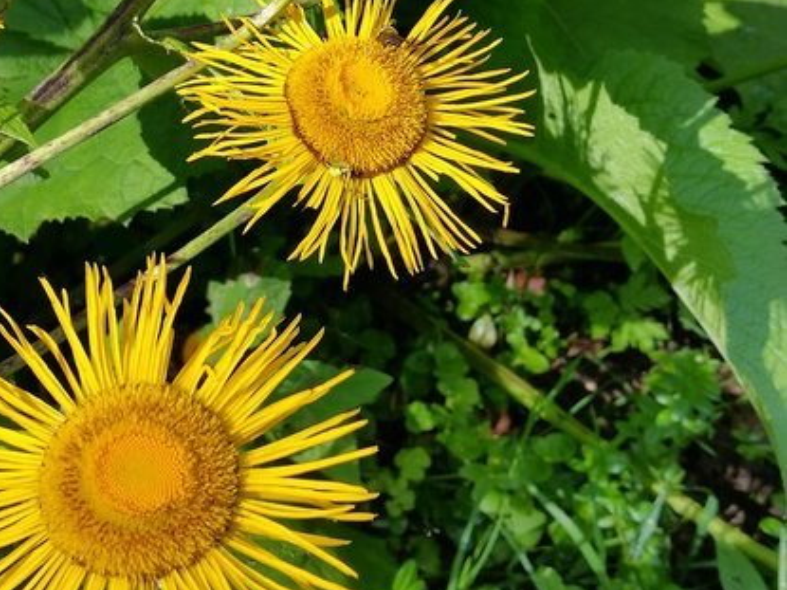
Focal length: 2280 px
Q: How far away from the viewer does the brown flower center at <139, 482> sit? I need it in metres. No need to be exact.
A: 0.34
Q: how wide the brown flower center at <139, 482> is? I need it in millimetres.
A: 31
